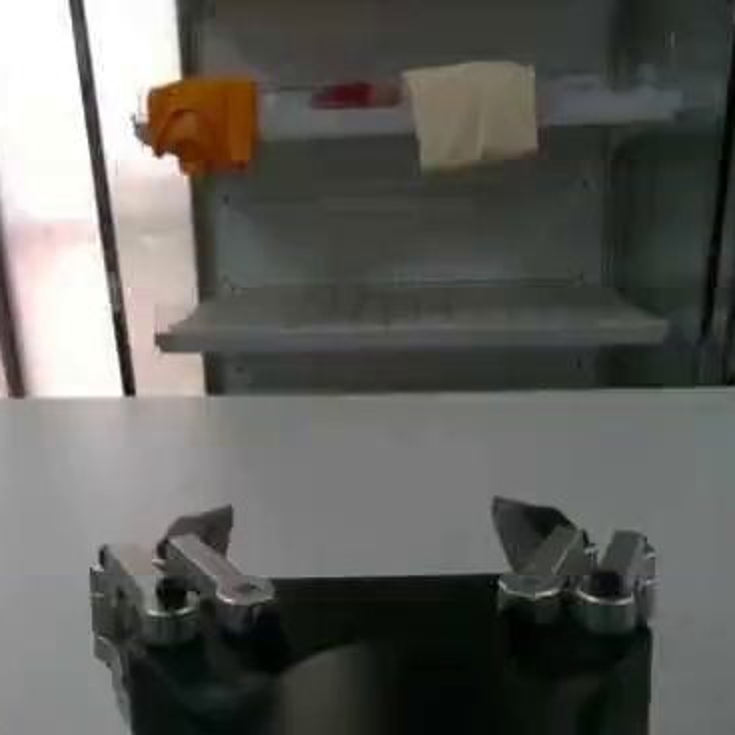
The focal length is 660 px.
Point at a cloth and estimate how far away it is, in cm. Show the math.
Pixel: (470, 98)
Edge pixels: (415, 121), (534, 106)
Apparent size = sqrt((534 - 415)**2 + (121 - 106)**2) = 120 px
True size ~ 18.7 cm
Depth = focal length * true size / apparent size = 660 * 18.7 / 120 = 102.8 cm
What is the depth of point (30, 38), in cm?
165.2
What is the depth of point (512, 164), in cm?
139.7
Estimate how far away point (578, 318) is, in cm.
116.3
